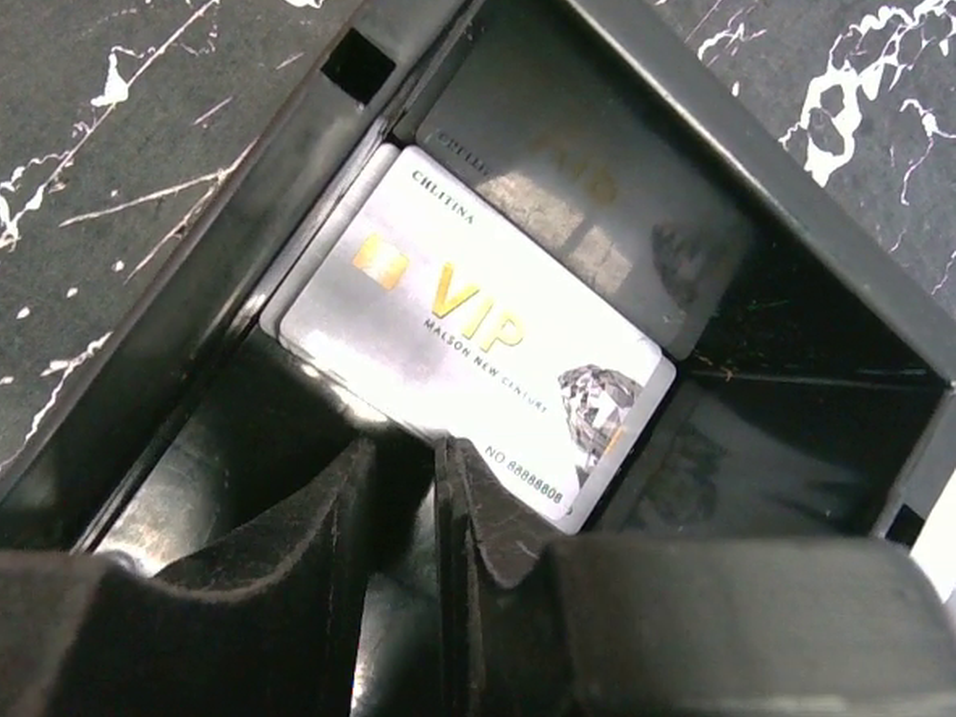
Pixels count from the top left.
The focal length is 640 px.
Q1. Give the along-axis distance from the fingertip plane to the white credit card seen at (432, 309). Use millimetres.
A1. 26

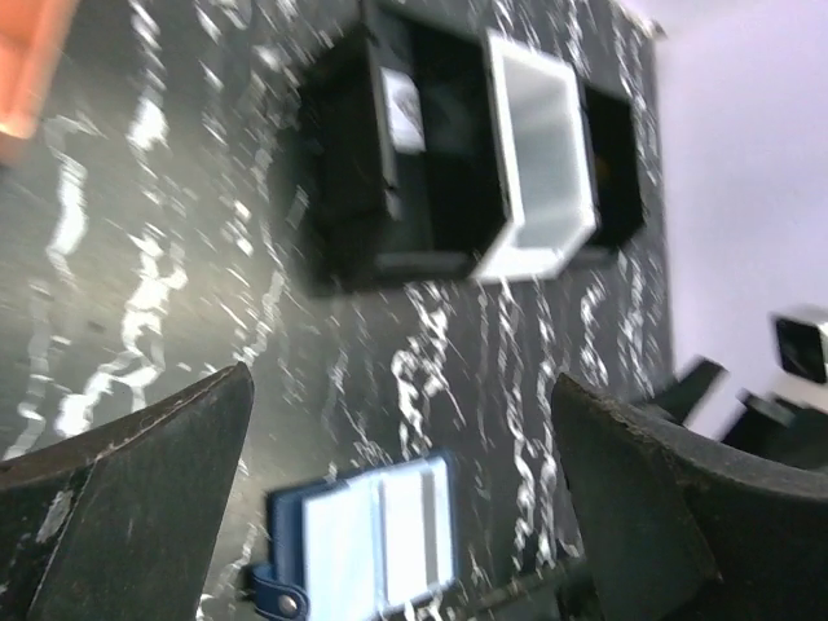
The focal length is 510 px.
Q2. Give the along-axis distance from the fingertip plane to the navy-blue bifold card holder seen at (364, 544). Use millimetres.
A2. 19

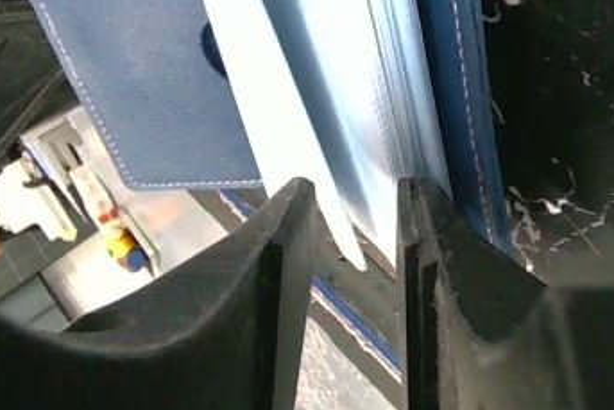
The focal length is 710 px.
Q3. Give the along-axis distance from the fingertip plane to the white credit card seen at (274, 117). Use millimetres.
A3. 22

